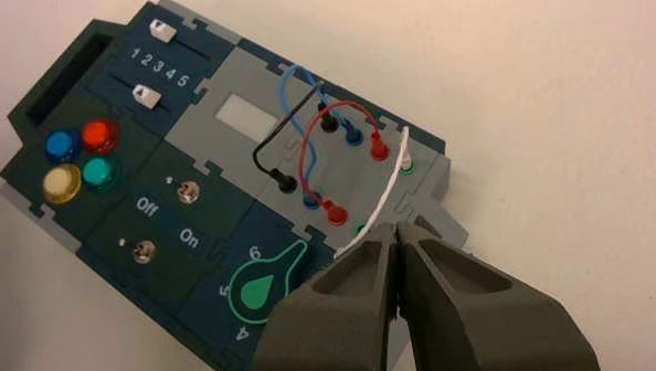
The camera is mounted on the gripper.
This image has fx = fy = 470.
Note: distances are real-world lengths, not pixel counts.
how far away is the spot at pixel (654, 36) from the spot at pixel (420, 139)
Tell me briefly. Somewhere around 10.7 in.
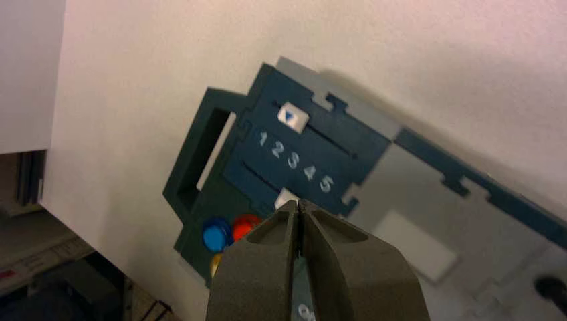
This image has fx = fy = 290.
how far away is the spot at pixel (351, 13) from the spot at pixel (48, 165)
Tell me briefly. Somewhere around 22.3 in.
